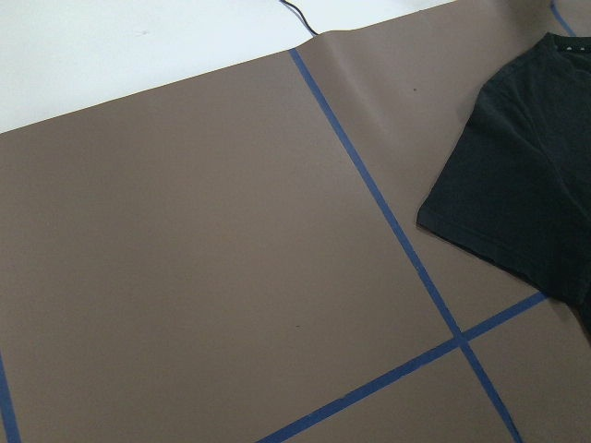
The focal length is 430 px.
At what distance from the camera does pixel (338, 161) appear?
Roughly 49.6 centimetres from the viewpoint.
At what distance from the camera does pixel (343, 353) appear?
Roughly 41.4 centimetres from the viewpoint.
At what distance from the camera does pixel (124, 123) appear?
Roughly 48.8 centimetres from the viewpoint.
At what distance from the camera does pixel (5, 246) appear?
Roughly 42.1 centimetres from the viewpoint.
At what distance from the camera does pixel (411, 185) appear?
Roughly 49.3 centimetres from the viewpoint.
At what distance from the camera does pixel (44, 233) appear?
Roughly 43.0 centimetres from the viewpoint.
I'd like the distance from the camera to pixel (555, 409).
Approximately 41.3 centimetres.
